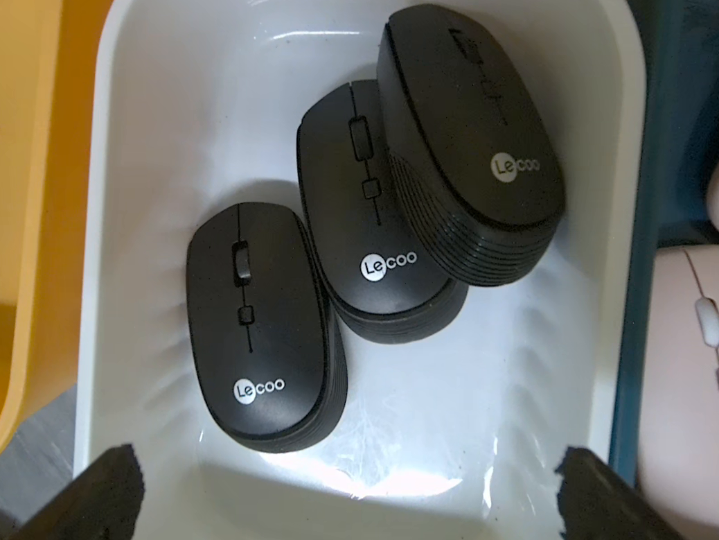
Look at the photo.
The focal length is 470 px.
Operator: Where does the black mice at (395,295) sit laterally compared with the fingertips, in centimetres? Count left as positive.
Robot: -2.2
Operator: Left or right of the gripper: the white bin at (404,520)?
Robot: right
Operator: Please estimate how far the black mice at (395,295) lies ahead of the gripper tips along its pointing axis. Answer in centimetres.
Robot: 7.7
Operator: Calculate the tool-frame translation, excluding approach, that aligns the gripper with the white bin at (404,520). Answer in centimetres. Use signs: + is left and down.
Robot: -3.1, 11.9
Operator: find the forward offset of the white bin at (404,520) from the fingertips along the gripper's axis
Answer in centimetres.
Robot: 6.4
